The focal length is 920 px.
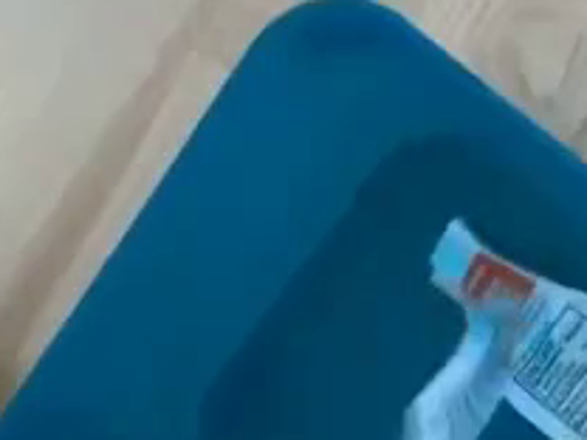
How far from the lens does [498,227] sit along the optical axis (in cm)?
20.7

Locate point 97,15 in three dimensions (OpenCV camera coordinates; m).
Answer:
(-0.053, -0.055, 0.258)

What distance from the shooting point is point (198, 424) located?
8.85 inches

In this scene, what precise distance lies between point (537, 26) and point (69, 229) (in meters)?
0.137

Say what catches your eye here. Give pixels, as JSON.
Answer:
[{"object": "blue plastic bin", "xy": [275, 227]}]

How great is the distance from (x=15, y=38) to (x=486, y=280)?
0.497 feet

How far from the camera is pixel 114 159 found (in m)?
0.255

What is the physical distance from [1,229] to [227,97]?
13.1cm

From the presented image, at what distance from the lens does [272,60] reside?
163 mm

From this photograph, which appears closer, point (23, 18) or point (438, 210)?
point (438, 210)

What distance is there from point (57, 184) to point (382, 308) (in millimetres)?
104

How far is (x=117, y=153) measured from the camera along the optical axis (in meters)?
0.255

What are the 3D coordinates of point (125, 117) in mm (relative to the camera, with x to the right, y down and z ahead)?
(-45, -27, 253)

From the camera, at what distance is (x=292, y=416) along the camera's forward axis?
22.2 cm

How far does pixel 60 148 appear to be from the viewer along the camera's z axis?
262 millimetres

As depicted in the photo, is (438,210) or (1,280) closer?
(438,210)

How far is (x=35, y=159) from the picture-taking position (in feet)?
0.872
